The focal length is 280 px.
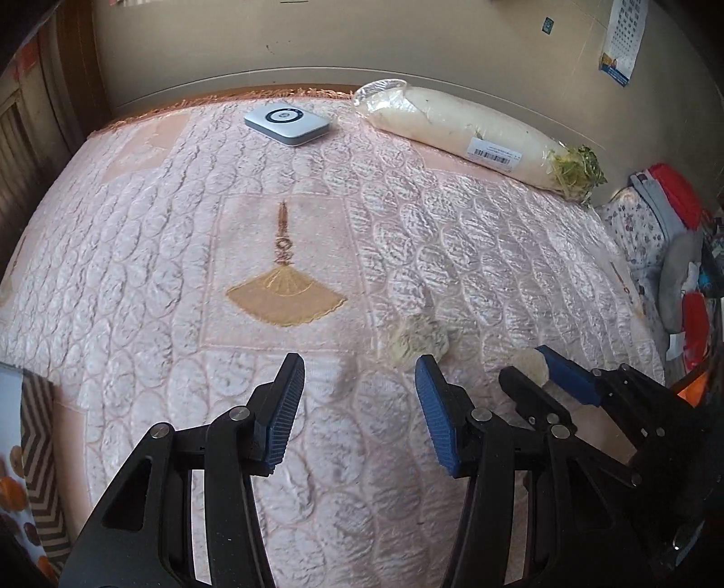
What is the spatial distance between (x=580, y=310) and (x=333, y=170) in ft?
0.863

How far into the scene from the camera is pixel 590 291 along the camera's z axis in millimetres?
207

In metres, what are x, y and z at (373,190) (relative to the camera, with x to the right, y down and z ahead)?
(0.013, -0.090, 0.226)

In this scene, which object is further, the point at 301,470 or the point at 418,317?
the point at 418,317

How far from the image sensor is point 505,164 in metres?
0.250

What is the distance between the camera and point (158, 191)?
0.658 ft

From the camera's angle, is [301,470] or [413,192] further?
[413,192]

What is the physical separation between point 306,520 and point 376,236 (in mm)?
190

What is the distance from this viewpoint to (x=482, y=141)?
0.235 metres

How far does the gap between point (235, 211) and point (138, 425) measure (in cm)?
17.0

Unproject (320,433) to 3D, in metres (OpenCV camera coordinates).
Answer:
(-0.020, 0.072, 0.133)

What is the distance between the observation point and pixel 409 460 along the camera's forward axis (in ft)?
0.428

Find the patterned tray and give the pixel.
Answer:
[39, 452]

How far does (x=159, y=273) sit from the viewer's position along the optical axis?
0.162 meters

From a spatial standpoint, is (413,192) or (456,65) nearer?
(413,192)

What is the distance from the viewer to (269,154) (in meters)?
0.237

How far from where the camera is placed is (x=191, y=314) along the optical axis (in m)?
0.153

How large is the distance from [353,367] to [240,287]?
87mm
